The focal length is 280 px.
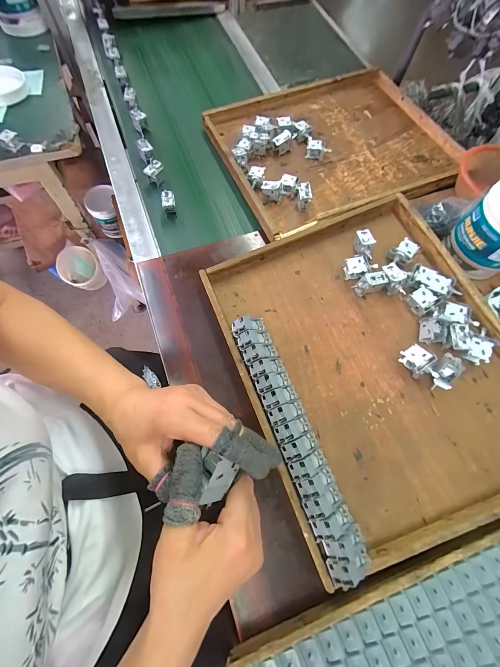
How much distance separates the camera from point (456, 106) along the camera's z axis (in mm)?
853

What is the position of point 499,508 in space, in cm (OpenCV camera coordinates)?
(31.5, 22.1, 35.2)

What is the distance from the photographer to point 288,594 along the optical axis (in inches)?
14.67

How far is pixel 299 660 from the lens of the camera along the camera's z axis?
1.067 feet

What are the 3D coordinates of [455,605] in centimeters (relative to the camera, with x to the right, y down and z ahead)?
(25.1, 33.3, 34.2)

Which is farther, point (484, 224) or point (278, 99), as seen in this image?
point (278, 99)

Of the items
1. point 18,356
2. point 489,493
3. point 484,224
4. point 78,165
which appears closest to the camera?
point 18,356

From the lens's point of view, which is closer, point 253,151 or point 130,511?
point 130,511

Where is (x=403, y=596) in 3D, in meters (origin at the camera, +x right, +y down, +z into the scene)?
(0.189, 0.325, 0.345)

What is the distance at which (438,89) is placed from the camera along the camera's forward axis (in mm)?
820

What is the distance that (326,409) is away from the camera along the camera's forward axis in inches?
17.11

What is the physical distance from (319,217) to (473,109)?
805mm

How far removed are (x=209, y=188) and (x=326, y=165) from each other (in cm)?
29.5

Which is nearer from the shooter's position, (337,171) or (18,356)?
(18,356)

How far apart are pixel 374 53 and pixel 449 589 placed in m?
2.521

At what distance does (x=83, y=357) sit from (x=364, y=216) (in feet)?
1.643

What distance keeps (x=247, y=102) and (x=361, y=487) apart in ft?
2.617

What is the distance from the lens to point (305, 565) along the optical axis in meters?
0.379

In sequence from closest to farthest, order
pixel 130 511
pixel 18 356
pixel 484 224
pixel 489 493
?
pixel 18 356
pixel 130 511
pixel 489 493
pixel 484 224

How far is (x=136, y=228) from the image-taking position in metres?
0.563

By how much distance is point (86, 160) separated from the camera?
1137mm

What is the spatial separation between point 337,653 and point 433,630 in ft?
0.389

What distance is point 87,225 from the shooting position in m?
0.777
